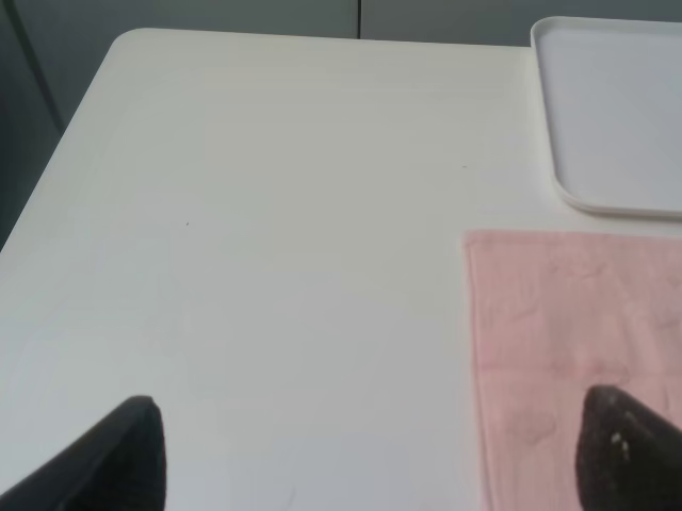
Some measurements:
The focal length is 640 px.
**Question:** Looking at the image, is the pink towel at (575, 341) situated on the gripper's left or right?
**Answer:** Right.

**Question:** if the hand moves 600 millimeters straight ahead, does it still fall short of the pink towel at (575, 341)
**Answer:** No.

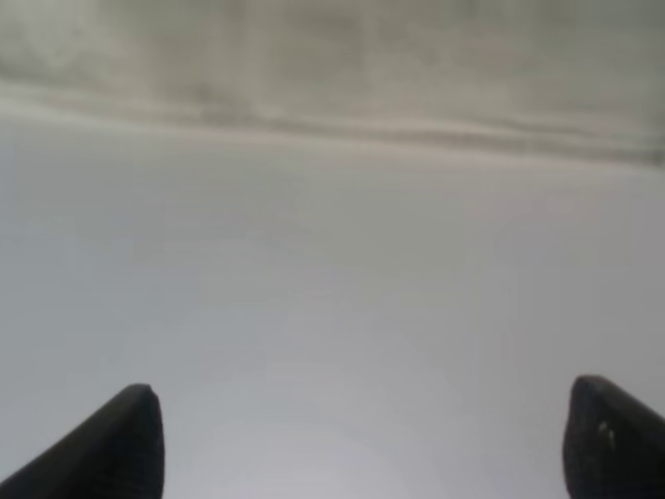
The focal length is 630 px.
**Question:** if the hand moves 100 millimeters straight ahead, does it still fall short of the cream towel at (333, 53)
**Answer:** No.

